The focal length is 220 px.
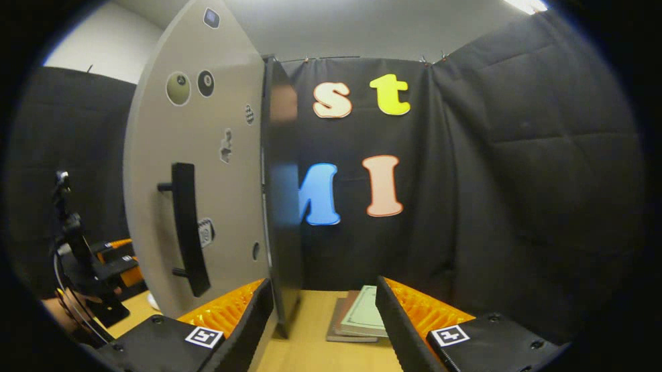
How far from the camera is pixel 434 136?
83.2 cm

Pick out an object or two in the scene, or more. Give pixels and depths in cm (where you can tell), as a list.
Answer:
- green book (365, 314): 48.0 cm
- bench (308, 361)

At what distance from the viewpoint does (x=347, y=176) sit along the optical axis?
34.16 inches

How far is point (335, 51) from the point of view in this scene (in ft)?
3.22

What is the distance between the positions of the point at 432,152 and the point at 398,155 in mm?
156

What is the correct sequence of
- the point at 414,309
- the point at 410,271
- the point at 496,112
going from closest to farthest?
the point at 414,309 < the point at 496,112 < the point at 410,271

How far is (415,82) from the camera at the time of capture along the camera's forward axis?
0.88 m

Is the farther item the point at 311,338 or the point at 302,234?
the point at 302,234

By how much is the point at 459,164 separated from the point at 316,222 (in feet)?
2.09

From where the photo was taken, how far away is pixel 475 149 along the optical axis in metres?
0.70

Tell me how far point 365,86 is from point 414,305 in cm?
102.3

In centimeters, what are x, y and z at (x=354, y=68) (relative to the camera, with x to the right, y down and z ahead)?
(12.2, -66.6, 92.2)

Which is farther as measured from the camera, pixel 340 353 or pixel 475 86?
pixel 475 86

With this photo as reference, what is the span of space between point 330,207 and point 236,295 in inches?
29.63

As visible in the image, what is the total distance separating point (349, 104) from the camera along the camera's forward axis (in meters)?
0.90

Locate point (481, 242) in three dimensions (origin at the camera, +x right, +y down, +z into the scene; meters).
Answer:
(0.566, 0.234, 0.630)

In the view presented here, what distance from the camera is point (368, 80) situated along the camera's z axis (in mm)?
913

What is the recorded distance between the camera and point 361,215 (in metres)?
0.86
